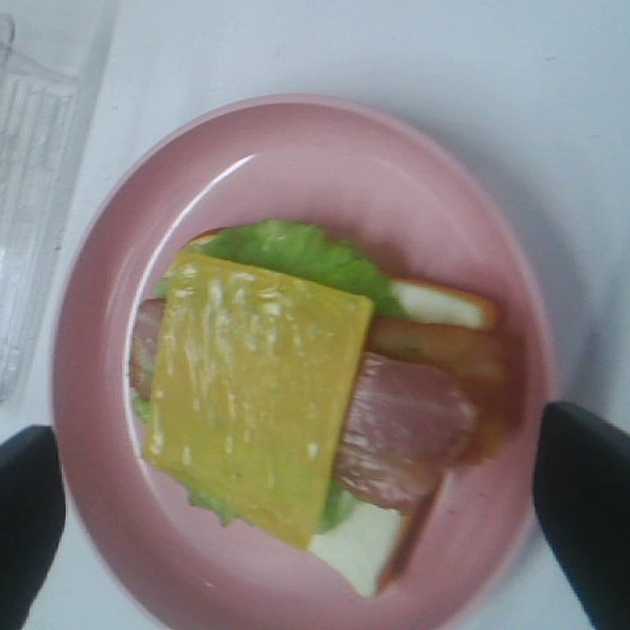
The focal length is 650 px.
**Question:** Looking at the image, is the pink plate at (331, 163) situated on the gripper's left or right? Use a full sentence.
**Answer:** In this image, the pink plate at (331, 163) sits on the gripper's right.

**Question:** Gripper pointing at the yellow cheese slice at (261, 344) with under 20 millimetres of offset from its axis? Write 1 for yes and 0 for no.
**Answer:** 0

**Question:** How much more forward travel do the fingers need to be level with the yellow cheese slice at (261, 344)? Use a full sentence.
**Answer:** Looking down the gripper's axis, the fingertips are behind the yellow cheese slice at (261, 344) by 11.2 centimetres.

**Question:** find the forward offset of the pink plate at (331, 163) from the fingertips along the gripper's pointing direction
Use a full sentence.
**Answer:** Along the tool axis, the pink plate at (331, 163) sits beyond the tool tip by 15.4 centimetres.

